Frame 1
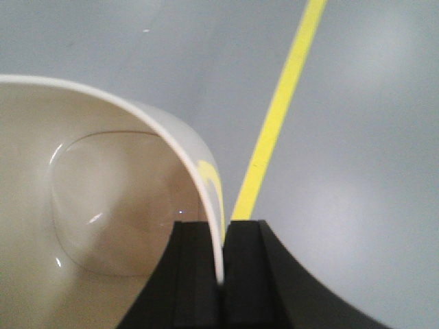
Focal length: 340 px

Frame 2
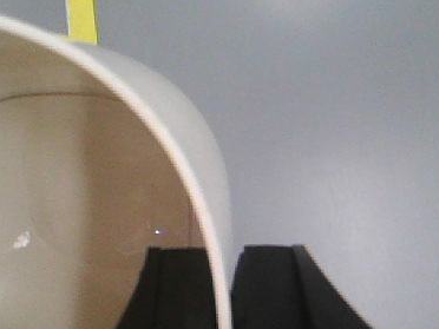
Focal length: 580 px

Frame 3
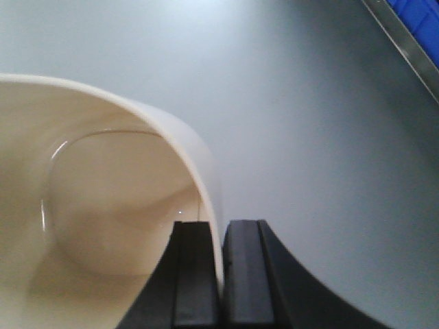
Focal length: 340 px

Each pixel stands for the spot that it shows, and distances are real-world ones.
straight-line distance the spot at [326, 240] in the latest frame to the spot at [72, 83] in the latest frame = 3 feet
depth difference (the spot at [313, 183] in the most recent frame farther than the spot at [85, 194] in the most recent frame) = 3 feet
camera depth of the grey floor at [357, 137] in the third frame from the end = 4 feet
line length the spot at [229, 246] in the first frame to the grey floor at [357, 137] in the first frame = 4 feet
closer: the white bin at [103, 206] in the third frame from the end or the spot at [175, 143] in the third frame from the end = The spot at [175, 143] in the third frame from the end
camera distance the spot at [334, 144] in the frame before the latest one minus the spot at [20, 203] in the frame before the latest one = 3 feet
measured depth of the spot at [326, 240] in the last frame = 3 feet
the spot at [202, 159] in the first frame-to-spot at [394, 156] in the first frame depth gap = 4 feet
